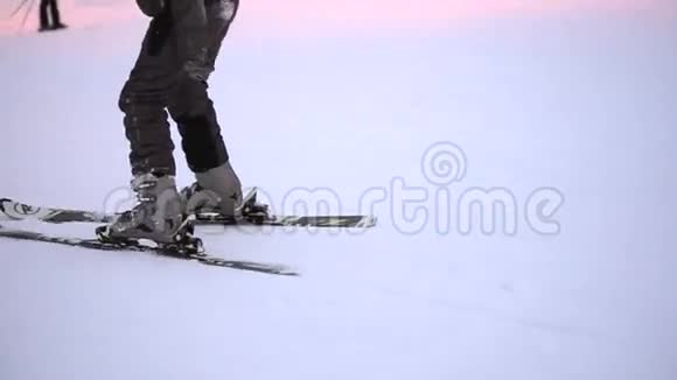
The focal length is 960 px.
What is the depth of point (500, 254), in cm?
318.0
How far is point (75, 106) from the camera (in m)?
3.594
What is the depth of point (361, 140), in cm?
398.0
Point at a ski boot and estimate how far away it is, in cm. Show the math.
Position in the image: (154, 219)
Opposite edges: (98, 227), (193, 226)
Size in pixels = √((193 - 98)² + (227 - 226)²) = 95 px
Real size ≈ 32.0 cm
Distance from the camera = focal length × real size / size in pixels = 960 × 32.0 / 95 = 323.4 cm
